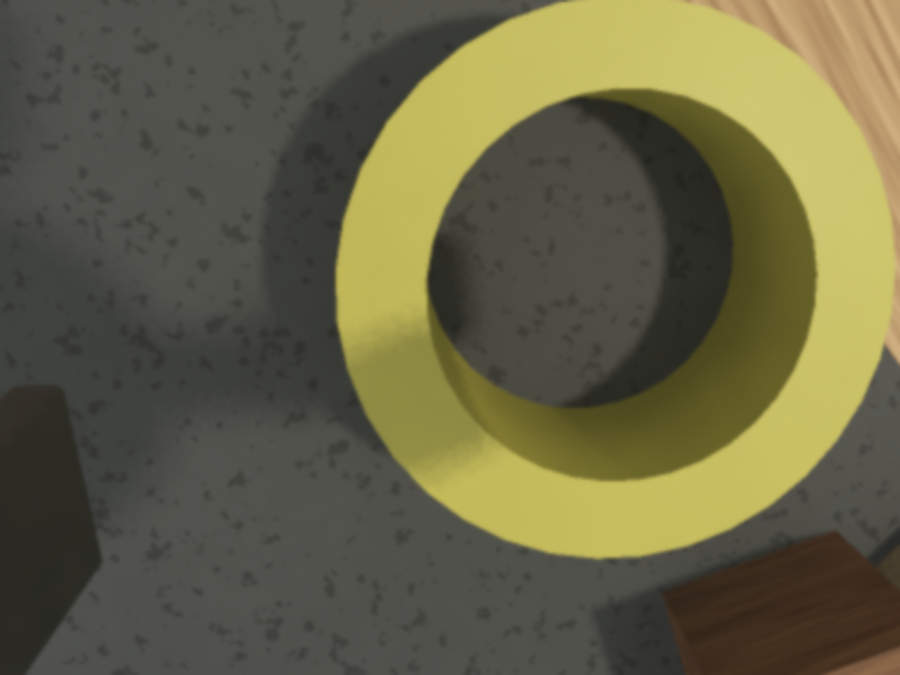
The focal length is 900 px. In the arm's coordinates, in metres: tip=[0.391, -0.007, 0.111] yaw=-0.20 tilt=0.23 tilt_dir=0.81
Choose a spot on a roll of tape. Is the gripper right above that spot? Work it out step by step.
Roll of tape: pixel (755, 350)
Where the gripper would land: (469, 282)
Offset right in the picture ≈ 0.062 m
Offset up in the picture ≈ -0.012 m
Picture right, in the arm's axes = (cos(yaw), sin(yaw)) = (cos(-0.20), sin(-0.20)) = (0.980, -0.199)
Picture up, in the arm's axes = (-sin(yaw), cos(yaw)) = (0.199, 0.980)
Move = offset right × picture right + offset up × picture up = 0.062 × (0.980, -0.199) + (-0.012) × (0.199, 0.980) = (0.058, -0.024) m
New position = tip + move = (0.391, -0.007) + (0.058, -0.024) = (0.449, -0.031) m
Length of the move = √(0.058² + (-0.024)²) = 0.063 m
Lined up (within 0.02 m)? 0.063 ≥ 0.02, so no
